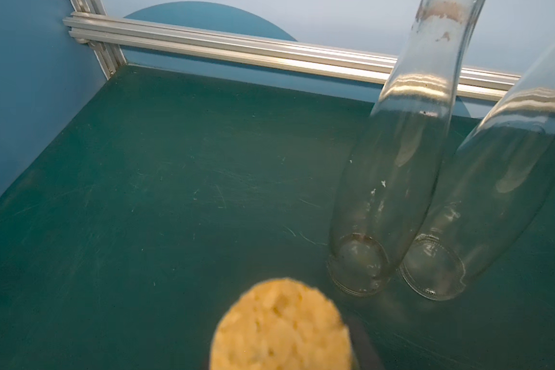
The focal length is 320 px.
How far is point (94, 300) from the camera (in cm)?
33.4
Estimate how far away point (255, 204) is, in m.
0.405
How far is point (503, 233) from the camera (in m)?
0.235
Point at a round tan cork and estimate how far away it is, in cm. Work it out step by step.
Pixel: (281, 360)
Edges: (212, 342), (350, 342)
Apparent span = 350 - 212 = 138 px
Real span ≈ 3.1 cm
Distance = focal length * real span / apparent span = 320 * 3.1 / 138 = 7.2 cm
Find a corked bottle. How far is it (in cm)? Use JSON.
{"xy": [390, 169], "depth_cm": 20.9}
